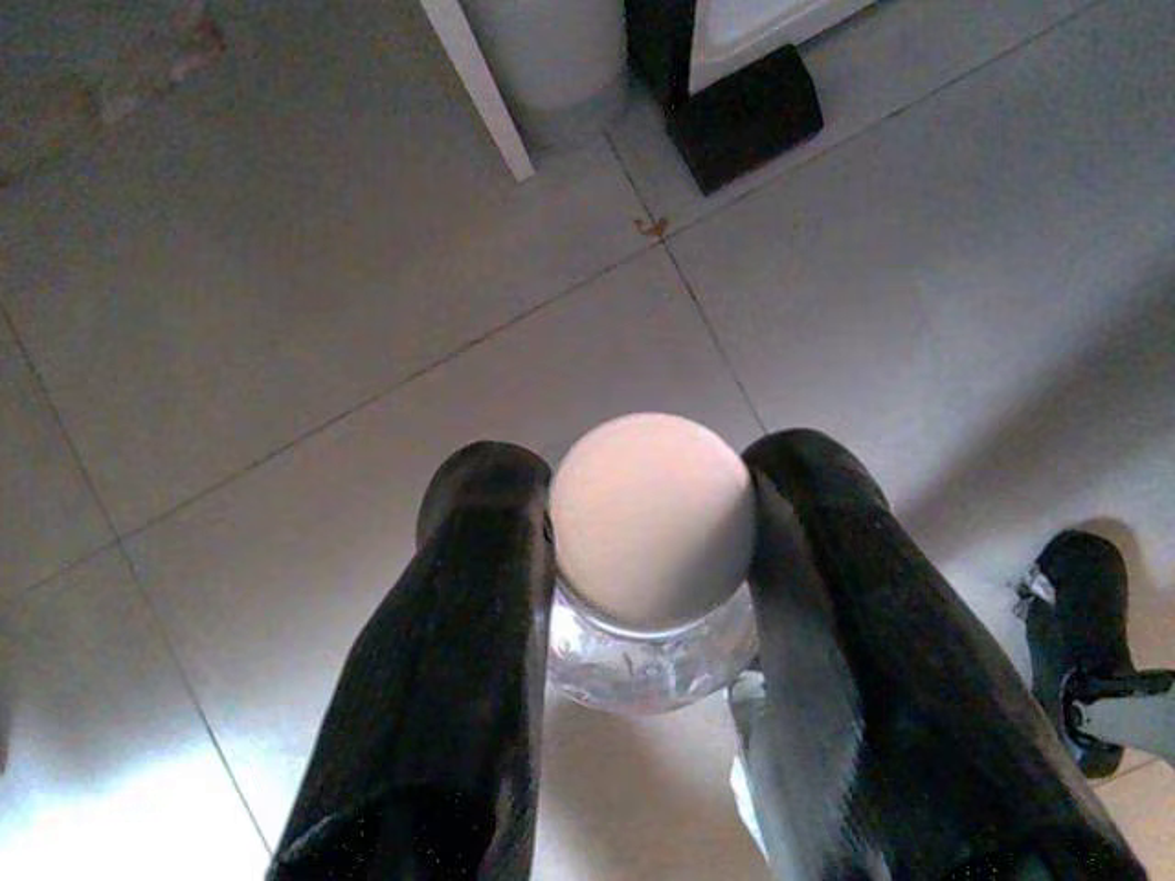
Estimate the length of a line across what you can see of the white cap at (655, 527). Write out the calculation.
Physical size: about 2.6 cm
Opposite edges: (639, 413), (669, 628)
Size in the image = sqrt((669 - 639)^2 + (628 - 413)^2) = 217 px
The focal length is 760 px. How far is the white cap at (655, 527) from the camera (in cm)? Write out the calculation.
Depth = focal length * physical size / size in the image = 760 * 2.6 / 217 = 9.1 cm
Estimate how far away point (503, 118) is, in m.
0.551
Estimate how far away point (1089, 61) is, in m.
0.616
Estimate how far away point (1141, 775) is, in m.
0.621
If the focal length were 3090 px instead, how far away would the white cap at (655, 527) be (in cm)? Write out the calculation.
Depth = focal length * physical size / size in the image = 3090 * 2.6 / 217 = 37.0 cm
